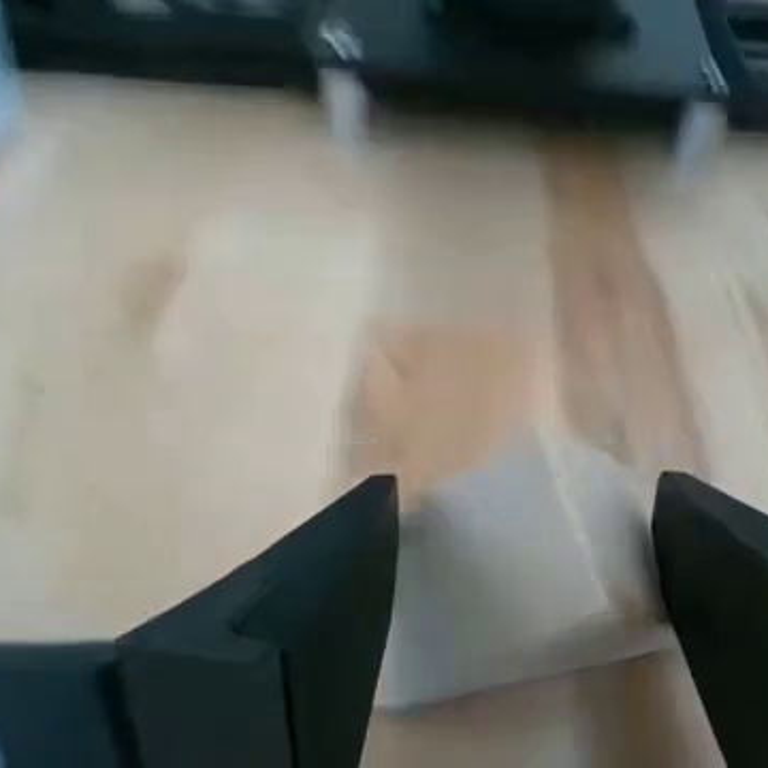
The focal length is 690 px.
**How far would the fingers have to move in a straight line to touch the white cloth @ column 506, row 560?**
1.1 centimeters

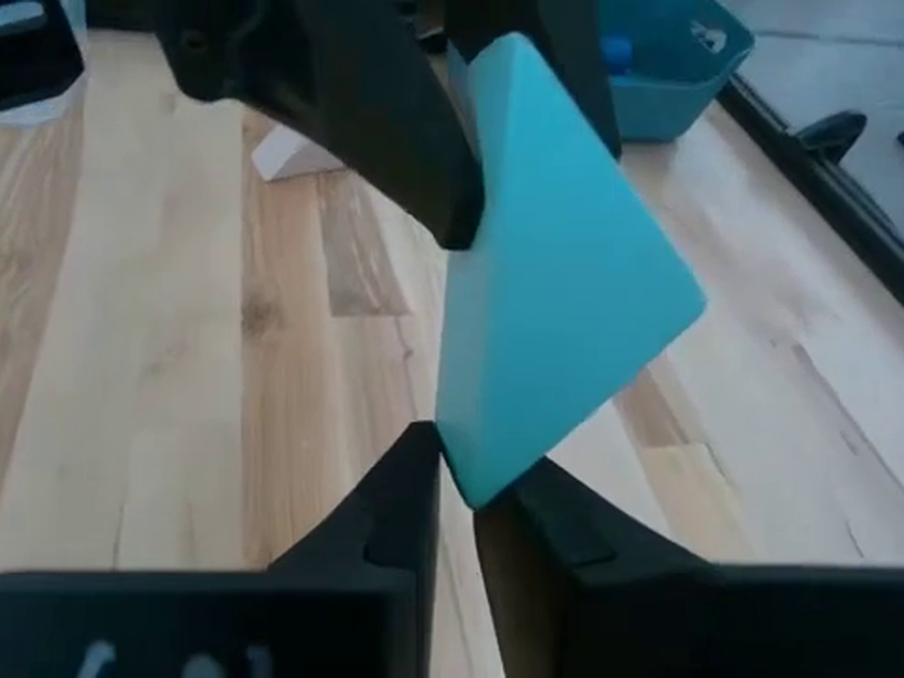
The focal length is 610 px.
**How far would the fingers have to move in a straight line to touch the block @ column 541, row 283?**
3.8 centimeters

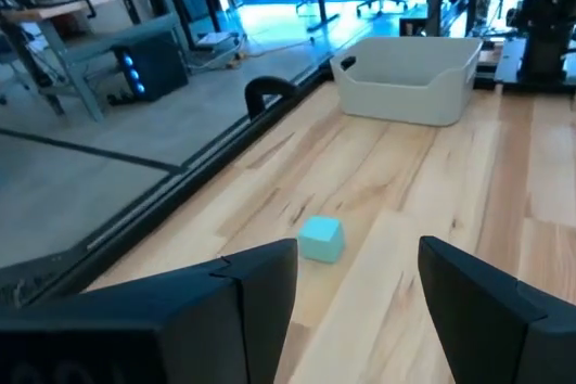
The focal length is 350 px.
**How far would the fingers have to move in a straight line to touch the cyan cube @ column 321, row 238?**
19.8 centimeters

